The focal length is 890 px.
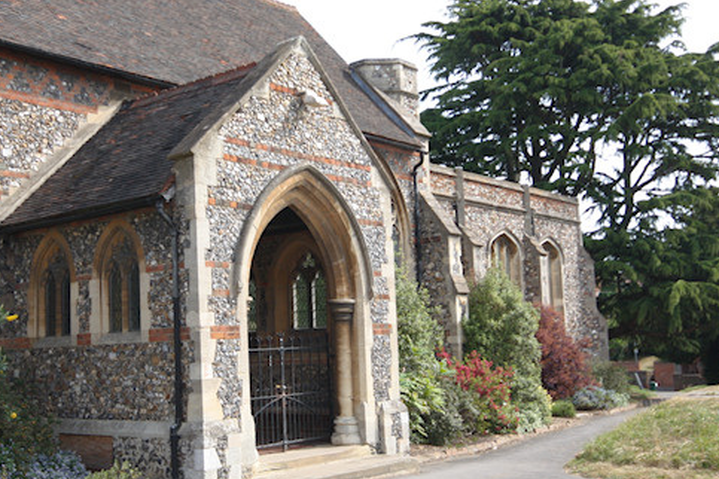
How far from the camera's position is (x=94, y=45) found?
14.8 m

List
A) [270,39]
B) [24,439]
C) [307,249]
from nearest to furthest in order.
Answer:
[24,439], [307,249], [270,39]

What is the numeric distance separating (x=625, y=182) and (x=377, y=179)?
73.4 ft

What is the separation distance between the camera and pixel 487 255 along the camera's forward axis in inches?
961

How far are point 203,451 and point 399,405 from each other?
429 cm

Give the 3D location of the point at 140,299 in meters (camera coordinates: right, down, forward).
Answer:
(-2.85, 0.78, 11.40)

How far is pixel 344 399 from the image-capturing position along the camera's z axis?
44.7 ft

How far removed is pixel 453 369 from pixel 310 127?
6.49m

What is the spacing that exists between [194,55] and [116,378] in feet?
25.2

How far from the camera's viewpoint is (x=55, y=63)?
1396 cm

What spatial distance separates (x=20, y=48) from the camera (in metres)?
13.2

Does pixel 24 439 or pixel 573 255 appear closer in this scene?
pixel 24 439

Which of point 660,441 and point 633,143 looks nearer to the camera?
point 660,441

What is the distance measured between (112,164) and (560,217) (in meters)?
18.5

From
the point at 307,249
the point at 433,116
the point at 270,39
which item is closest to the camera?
the point at 307,249

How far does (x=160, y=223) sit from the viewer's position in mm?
11216

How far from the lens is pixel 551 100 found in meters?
35.3

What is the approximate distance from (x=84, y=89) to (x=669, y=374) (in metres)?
34.2

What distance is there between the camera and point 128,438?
11.2 meters

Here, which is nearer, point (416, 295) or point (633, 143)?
point (416, 295)

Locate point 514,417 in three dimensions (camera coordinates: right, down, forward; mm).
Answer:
(3019, 3485, 17911)

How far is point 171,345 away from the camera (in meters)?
11.0

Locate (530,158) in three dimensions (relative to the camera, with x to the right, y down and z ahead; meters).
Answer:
(6.78, -3.25, 35.90)
